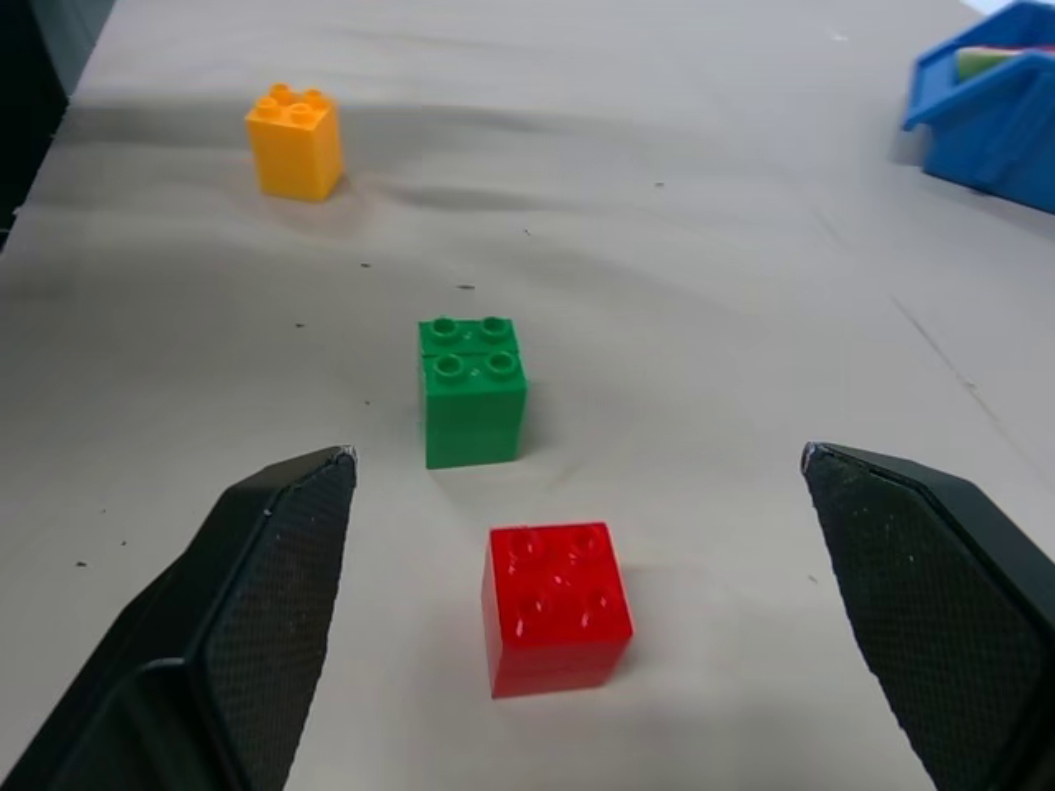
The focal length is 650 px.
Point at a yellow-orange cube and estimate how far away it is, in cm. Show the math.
Pixel: (295, 140)
Opposite edges: (288, 87), (300, 200)
Span in pixels = √((300 - 288)² + (200 - 87)²) = 114 px
Physical span ≈ 4.7 cm
Distance = focal length × physical span / span in pixels = 650 × 4.7 / 114 = 26.8 cm
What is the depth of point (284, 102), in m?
0.28
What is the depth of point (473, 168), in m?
0.32
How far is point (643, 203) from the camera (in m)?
0.32
